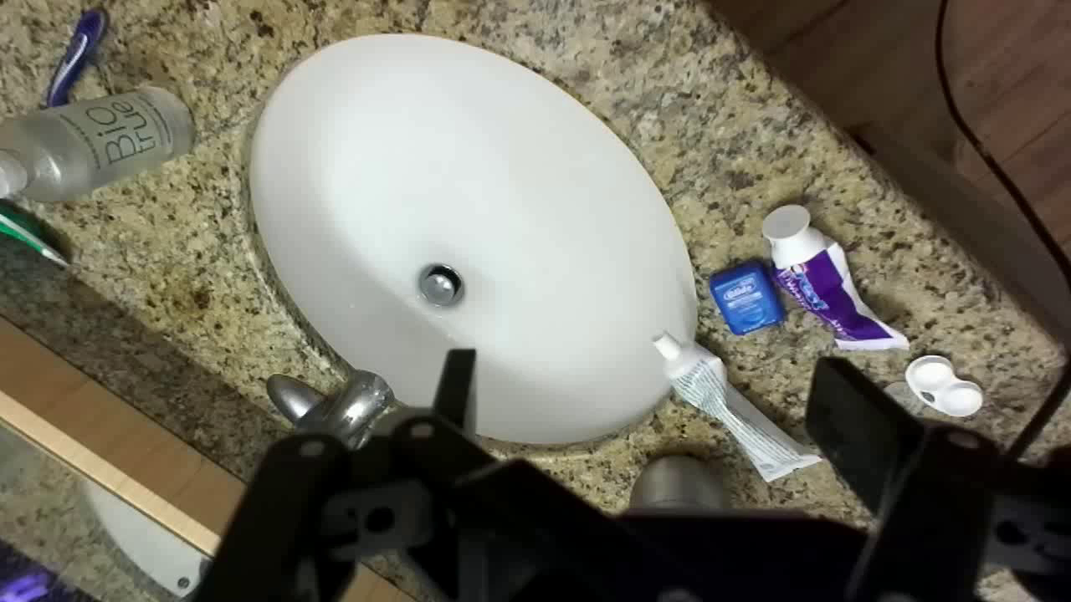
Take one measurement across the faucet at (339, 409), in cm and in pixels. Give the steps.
Physical size ≈ 12.6 cm
Opposite edges: (282, 413), (404, 405)
Size in pixels = √((404 - 282)² + (413 - 405)²) = 122 px
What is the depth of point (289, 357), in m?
0.621
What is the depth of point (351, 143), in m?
0.510
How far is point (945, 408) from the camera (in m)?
0.479
